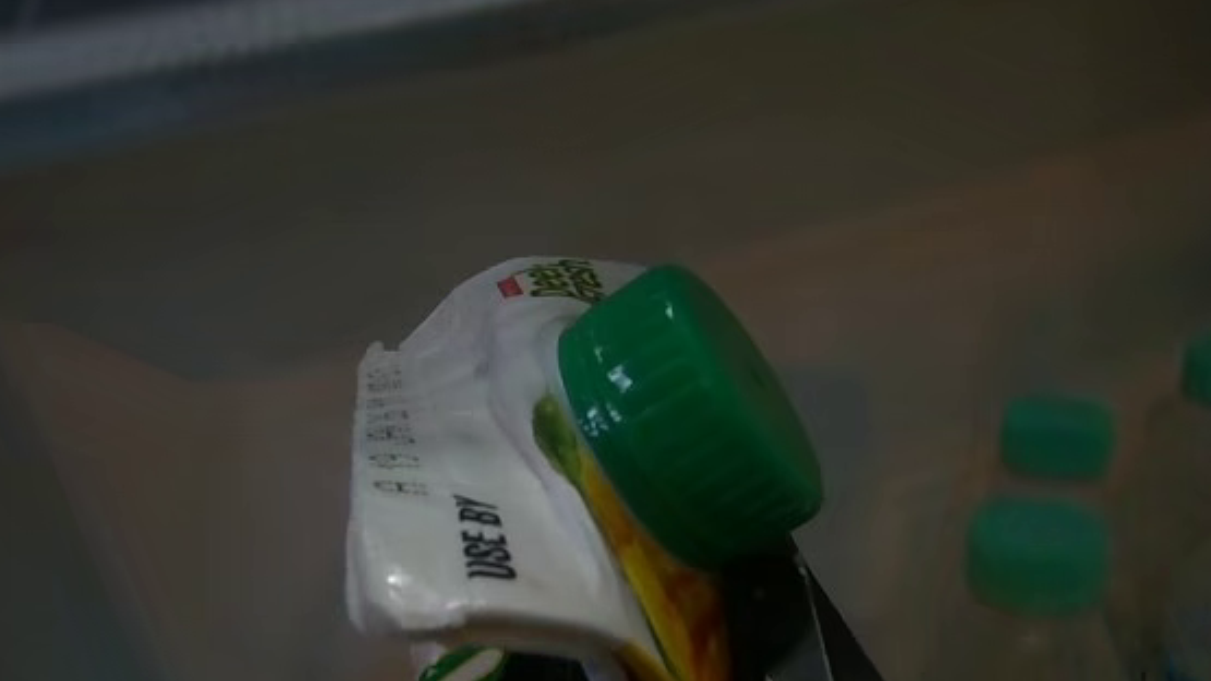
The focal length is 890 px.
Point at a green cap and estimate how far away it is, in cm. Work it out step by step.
Location: (690, 426)
Edges: (608, 297), (768, 545)
Size in the image = sqrt((768 - 608)**2 + (545 - 297)**2) = 295 px
Real size ~ 2.4 cm
Depth = focal length * real size / size in the image = 890 * 2.4 / 295 = 7.2 cm
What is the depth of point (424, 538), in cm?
6.0
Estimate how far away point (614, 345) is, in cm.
7.1
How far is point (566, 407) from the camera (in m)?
0.071
